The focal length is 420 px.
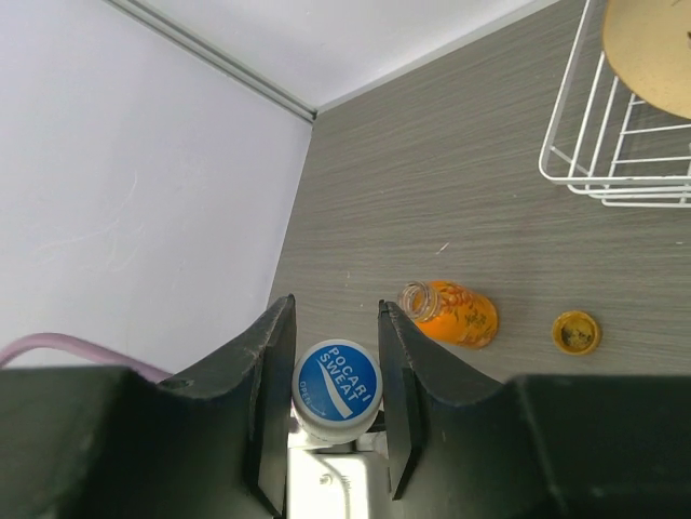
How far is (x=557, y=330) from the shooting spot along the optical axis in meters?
0.407

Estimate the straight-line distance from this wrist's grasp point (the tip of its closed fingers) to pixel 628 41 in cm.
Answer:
32.0

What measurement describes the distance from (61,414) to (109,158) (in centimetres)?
84.5

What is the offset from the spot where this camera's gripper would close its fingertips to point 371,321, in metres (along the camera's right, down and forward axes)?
(0.039, 0.073, 0.469)

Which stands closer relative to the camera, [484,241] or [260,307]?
[484,241]

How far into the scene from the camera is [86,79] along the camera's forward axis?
72.8 centimetres

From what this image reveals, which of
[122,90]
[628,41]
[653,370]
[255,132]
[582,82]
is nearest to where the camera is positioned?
[628,41]

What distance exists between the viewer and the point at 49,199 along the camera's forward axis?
69.6 cm

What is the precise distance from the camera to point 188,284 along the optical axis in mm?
836

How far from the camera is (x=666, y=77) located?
32.8 cm

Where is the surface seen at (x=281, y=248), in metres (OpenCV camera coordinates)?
(-0.140, -0.023, 0.903)

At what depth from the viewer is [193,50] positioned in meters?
0.829

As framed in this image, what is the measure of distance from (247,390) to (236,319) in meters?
0.856

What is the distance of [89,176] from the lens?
0.730m

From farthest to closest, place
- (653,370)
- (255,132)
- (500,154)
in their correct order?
(255,132), (500,154), (653,370)

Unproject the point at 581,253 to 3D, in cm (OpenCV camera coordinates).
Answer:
(23.3, -0.5, 41.7)

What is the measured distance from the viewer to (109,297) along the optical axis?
0.751 m

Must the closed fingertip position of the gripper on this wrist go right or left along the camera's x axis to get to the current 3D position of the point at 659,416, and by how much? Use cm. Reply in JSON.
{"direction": "right", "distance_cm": 2.6}

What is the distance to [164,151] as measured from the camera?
809 mm

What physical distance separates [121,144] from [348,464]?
2.506 feet

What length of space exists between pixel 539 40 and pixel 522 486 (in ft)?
2.032

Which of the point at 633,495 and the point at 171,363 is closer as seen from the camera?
the point at 633,495

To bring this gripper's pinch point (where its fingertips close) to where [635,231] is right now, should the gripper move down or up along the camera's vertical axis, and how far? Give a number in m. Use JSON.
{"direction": "up", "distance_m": 0.043}

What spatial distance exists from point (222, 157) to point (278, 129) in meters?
0.153

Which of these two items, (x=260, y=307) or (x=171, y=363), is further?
(x=260, y=307)

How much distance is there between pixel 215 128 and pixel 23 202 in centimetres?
36.5

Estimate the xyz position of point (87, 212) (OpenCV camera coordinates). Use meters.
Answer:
(-0.452, -0.081, 0.730)
